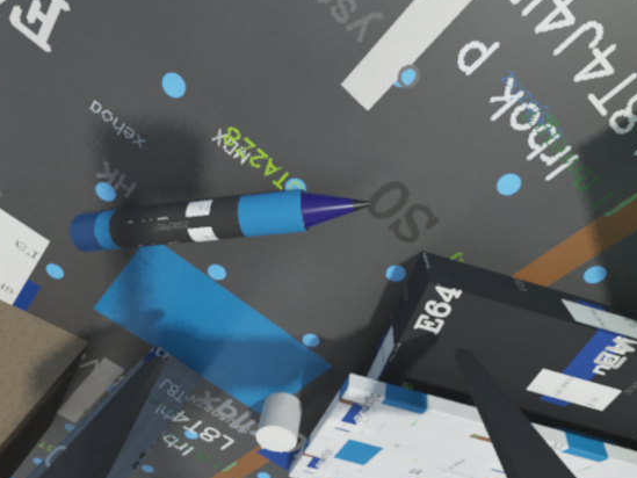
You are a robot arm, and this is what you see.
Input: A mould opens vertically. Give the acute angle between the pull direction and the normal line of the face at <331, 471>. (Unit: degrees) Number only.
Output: 15
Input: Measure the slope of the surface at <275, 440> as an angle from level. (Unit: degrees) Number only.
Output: 0
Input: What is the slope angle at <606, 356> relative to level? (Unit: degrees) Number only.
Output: 0
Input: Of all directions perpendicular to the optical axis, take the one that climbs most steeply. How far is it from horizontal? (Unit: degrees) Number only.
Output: 30
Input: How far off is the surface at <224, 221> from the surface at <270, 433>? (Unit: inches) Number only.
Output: 5
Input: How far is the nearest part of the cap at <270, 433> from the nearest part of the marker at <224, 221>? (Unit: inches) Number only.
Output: 4
